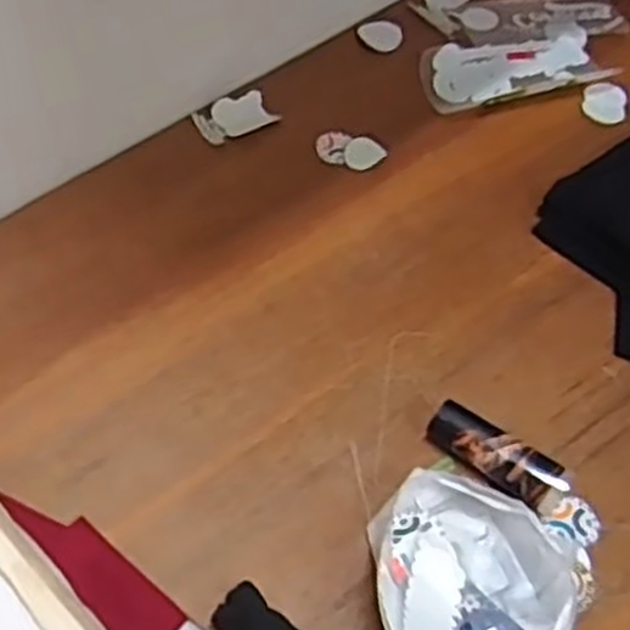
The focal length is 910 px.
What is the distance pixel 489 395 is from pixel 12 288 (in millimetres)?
545

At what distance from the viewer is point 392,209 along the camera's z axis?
1144 mm

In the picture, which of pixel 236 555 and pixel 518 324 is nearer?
pixel 236 555

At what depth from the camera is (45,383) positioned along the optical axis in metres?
0.931

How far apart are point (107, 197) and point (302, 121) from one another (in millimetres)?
280

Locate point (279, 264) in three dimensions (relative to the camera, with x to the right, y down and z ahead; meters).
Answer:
(-0.044, -0.056, 1.063)

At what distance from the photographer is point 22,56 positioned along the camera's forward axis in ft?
3.346

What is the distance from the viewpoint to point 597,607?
84.7cm

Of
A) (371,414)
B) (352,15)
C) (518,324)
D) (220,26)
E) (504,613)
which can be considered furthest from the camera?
(352,15)

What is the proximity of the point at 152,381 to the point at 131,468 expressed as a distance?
10.8 centimetres

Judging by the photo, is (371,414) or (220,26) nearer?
(371,414)

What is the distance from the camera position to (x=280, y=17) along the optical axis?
4.161 feet

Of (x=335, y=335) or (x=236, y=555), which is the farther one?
(x=335, y=335)

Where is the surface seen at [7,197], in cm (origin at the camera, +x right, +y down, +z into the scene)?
(-36.2, -13.7, 105.7)

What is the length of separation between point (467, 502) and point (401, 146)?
0.530m

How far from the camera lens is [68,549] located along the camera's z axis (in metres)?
0.797

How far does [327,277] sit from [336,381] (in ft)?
0.475

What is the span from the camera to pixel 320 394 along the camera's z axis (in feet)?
3.155

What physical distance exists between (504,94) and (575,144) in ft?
0.412

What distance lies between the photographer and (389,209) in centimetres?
114.5

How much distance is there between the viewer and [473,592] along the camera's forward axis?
32.33 inches

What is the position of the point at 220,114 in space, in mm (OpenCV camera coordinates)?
(-125, -256, 1200)

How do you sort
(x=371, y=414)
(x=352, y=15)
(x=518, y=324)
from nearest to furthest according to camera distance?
(x=371, y=414) → (x=518, y=324) → (x=352, y=15)
